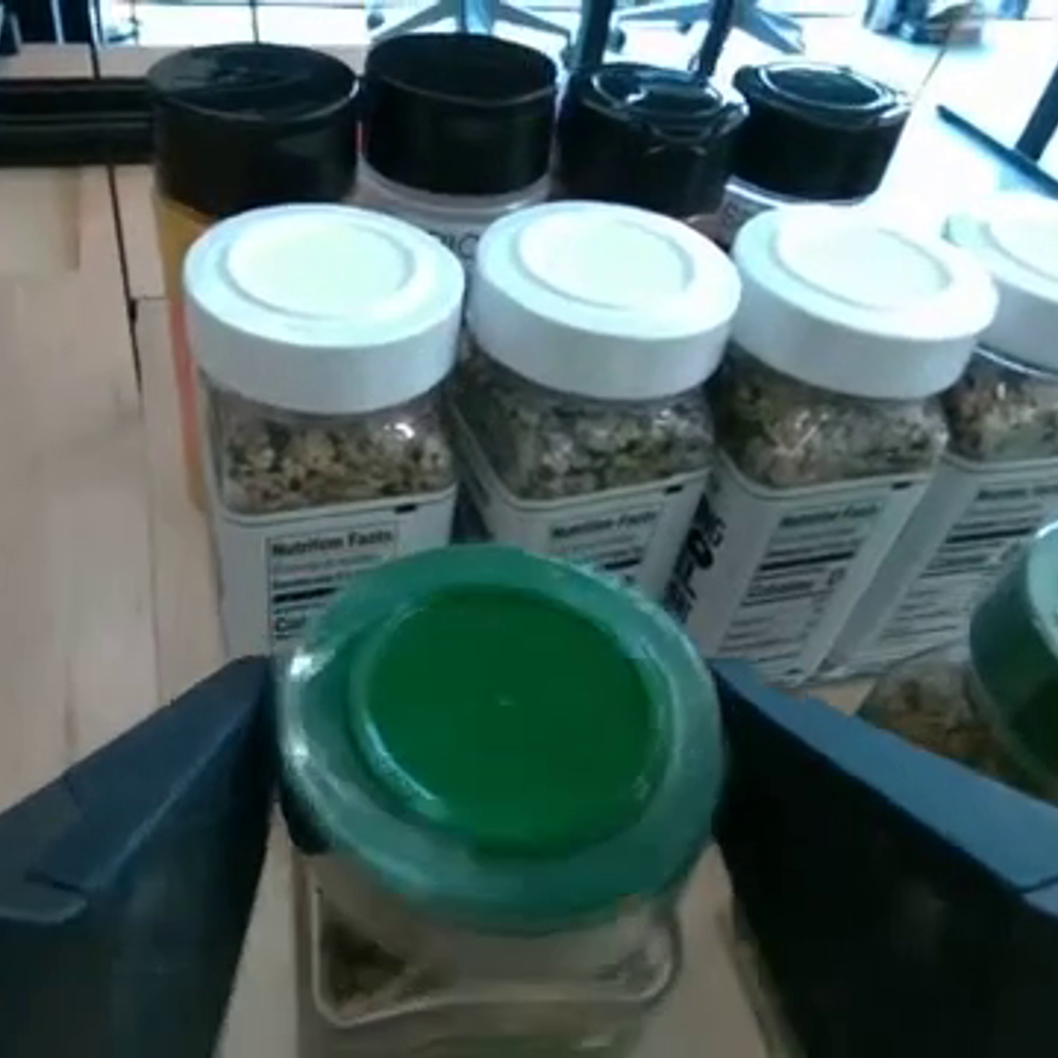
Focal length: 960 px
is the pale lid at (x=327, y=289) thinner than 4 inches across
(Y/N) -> Y
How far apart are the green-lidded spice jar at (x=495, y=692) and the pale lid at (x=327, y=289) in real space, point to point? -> ~3.1 inches
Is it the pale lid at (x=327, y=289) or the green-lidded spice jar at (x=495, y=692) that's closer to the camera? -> the green-lidded spice jar
